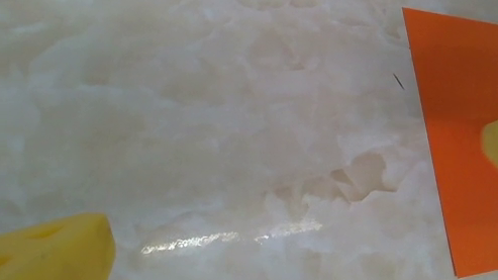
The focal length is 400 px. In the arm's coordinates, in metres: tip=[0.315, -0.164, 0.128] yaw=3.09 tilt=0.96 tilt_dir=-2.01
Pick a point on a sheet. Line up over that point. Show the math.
Sheet: at (476, 117)
Going straight down, the gripper lands at: (195, 246)
Gap right in the image: about 0.195 m
Gap up in the image: about 0.094 m
Image right, in the arm's axes = (cos(yaw), sin(yaw)) = (cos(3.09), sin(3.09)) = (-0.999, 0.052)
Image up, in the arm's axes = (-sin(yaw), cos(yaw)) = (-0.052, -0.999)
Move = gap right * image right + gap up * image up = 0.195 * (-0.999, 0.052) + 0.094 * (-0.052, -0.999) = (-0.200, -0.084) m
New position = tip + move = (0.315, -0.164) + (-0.200, -0.084) = (0.115, -0.248) m
Distance to move = sqrt((-0.200)^2 + (-0.084)^2) = 0.217 m
Lined up already (within 0.02 m)? 0.217 >= 0.02, so no
